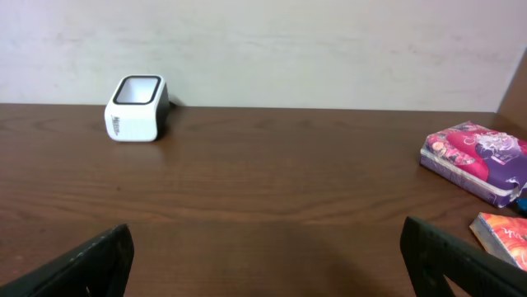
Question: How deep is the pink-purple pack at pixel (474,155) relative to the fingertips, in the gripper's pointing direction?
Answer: Approximately 0.251 m.

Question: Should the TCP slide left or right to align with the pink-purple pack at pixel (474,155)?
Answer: Should be right.

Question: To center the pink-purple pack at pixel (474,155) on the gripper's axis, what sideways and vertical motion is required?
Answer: Shift 0.287 m right and 0.087 m down.

